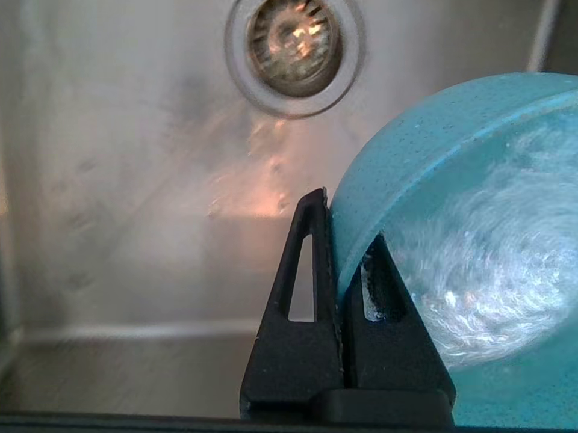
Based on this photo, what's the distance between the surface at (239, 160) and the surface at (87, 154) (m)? Measured in 3D, the distance from the surface at (239, 160) to the surface at (87, 154) is 0.123 metres.
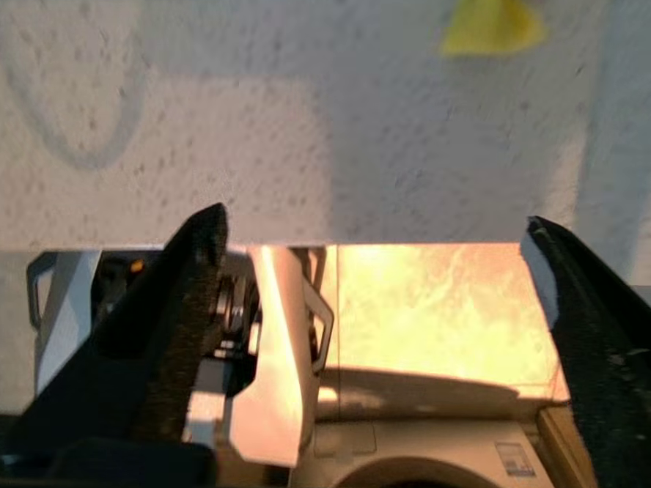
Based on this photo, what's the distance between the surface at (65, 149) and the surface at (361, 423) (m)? Measured in 3D, the distance from the surface at (65, 149) to the surface at (361, 423) is 1.272 metres.
